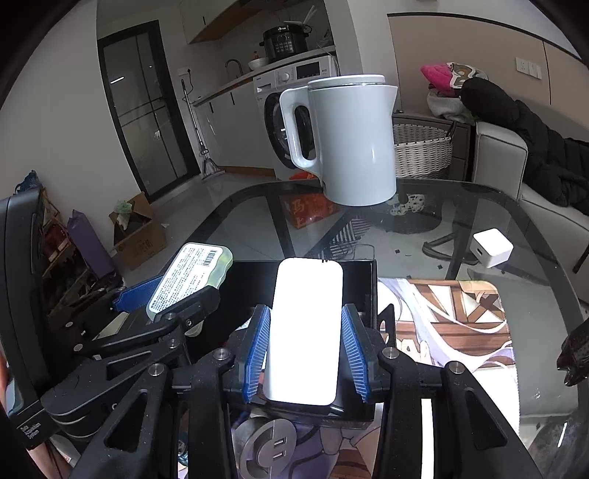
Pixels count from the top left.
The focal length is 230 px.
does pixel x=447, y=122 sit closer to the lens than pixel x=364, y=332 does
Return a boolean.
false
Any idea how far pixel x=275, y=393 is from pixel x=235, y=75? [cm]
273
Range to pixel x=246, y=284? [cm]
22
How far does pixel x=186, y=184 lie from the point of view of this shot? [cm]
215
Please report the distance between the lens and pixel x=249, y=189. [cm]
54
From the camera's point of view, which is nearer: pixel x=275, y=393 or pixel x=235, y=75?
pixel x=275, y=393
